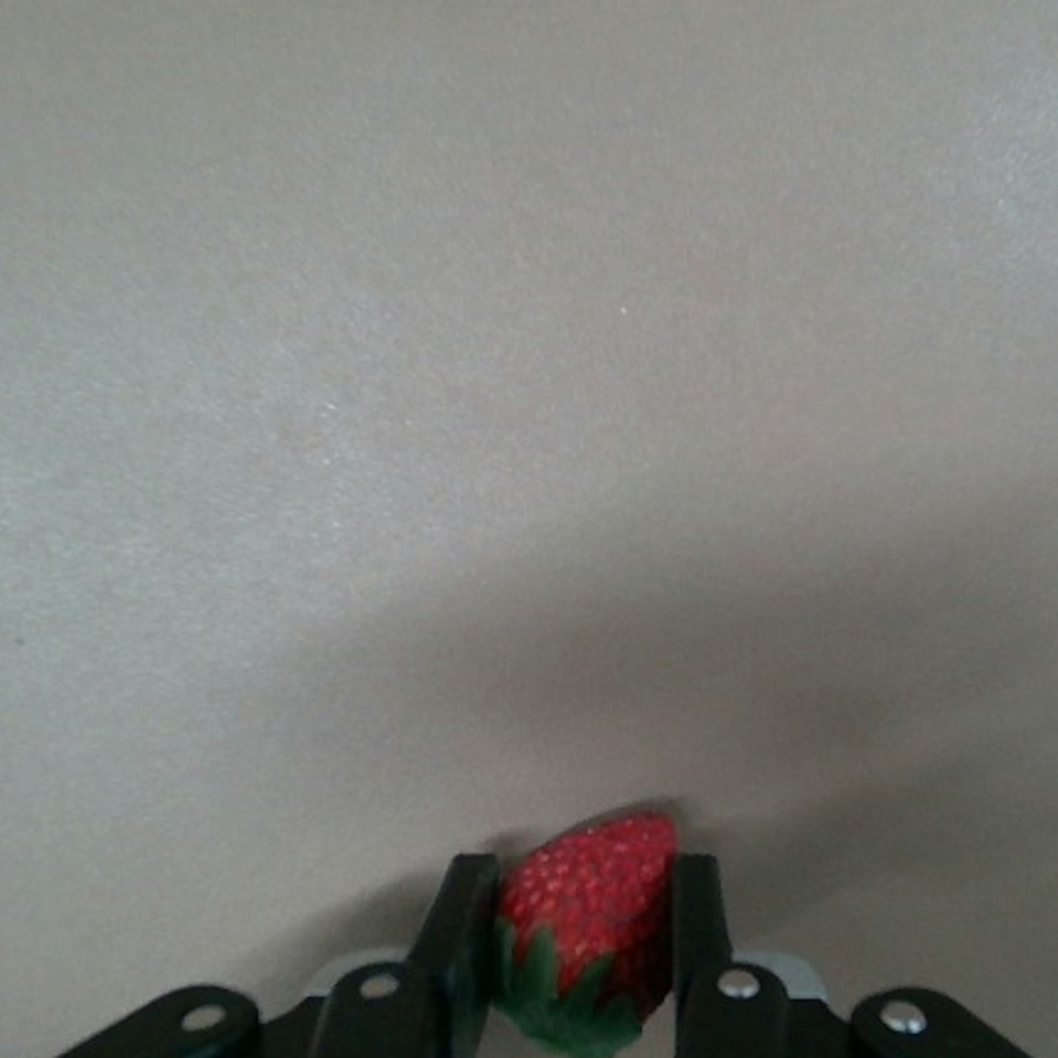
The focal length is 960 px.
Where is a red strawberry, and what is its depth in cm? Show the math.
Location: (586, 906)
Edge pixels: (577, 1056), (588, 820)
Apparent size = sqrt((588 - 577)^2 + (1056 - 820)^2) = 236 px
Real size ≈ 3.5 cm
Distance from the camera = focal length * real size / apparent size = 960 * 3.5 / 236 = 14.2 cm
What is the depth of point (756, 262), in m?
0.17
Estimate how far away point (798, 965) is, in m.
0.13
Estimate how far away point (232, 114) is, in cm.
16.2
